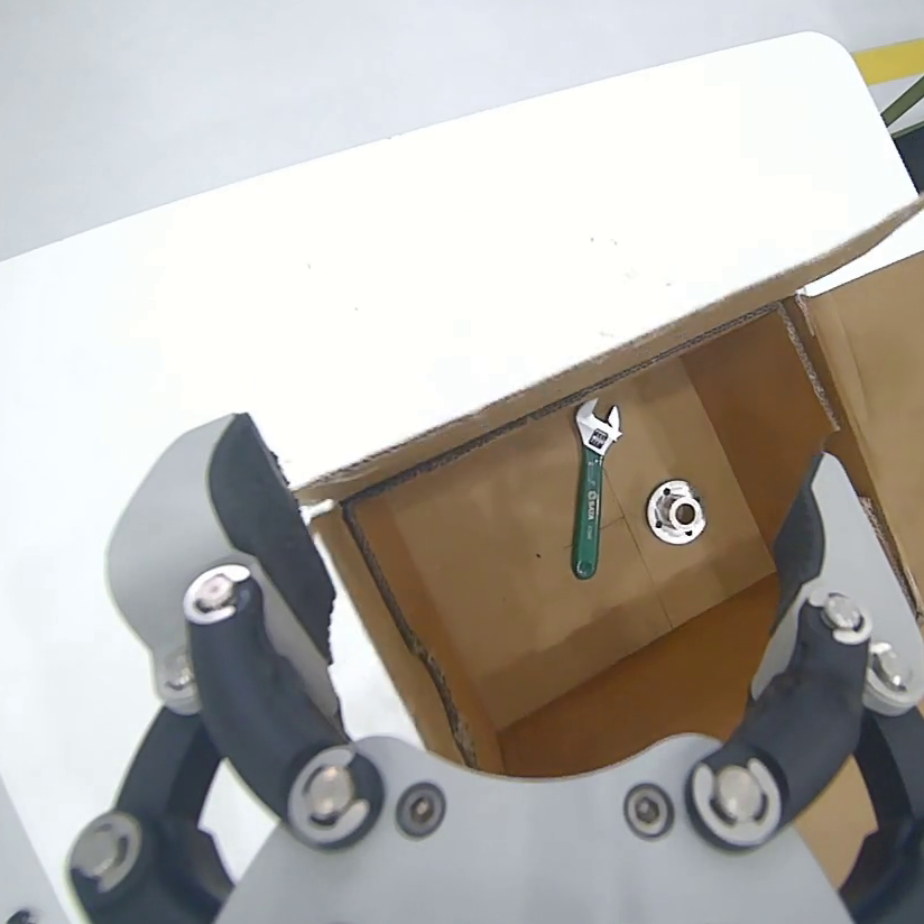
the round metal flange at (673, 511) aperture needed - 50 mm.
